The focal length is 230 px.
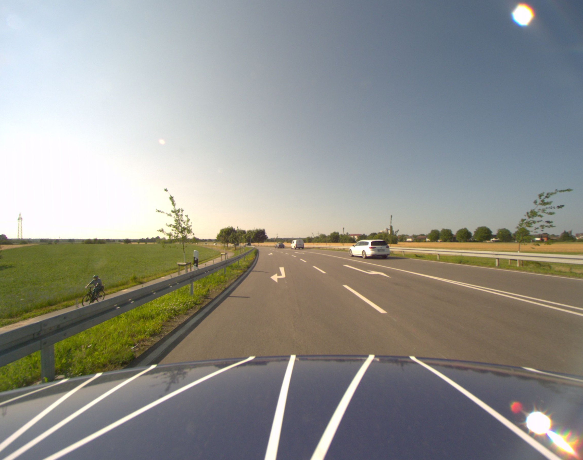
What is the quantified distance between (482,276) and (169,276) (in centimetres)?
2696

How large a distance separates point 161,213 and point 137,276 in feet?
42.3

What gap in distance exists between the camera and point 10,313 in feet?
37.5

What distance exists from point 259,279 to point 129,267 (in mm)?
31865

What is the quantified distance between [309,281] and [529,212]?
573 inches

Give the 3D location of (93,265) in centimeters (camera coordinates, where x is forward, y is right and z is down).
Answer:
(3509, -2986, 543)

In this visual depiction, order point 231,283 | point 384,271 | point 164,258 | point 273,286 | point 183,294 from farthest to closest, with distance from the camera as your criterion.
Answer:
point 164,258
point 384,271
point 231,283
point 273,286
point 183,294

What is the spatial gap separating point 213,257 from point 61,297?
39.0 meters

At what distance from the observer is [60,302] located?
14.1 m

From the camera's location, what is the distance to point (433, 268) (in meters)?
11.9

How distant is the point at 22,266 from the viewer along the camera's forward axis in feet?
109

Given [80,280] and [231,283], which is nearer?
[231,283]

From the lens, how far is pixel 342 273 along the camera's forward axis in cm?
1126

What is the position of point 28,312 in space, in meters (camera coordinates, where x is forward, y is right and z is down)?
(12.18, -13.87, 4.40)

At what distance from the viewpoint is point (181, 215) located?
13764 mm

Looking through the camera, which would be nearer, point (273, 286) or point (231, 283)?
point (273, 286)

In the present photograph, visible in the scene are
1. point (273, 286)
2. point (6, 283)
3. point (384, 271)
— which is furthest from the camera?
point (6, 283)

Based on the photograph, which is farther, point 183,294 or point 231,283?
point 231,283

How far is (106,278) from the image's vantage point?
2116cm

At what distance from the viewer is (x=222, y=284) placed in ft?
29.1

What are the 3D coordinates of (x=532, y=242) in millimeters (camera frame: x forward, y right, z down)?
(14324, 14977, 804)

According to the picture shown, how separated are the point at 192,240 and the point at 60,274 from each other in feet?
78.7

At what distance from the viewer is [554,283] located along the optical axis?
25.1ft
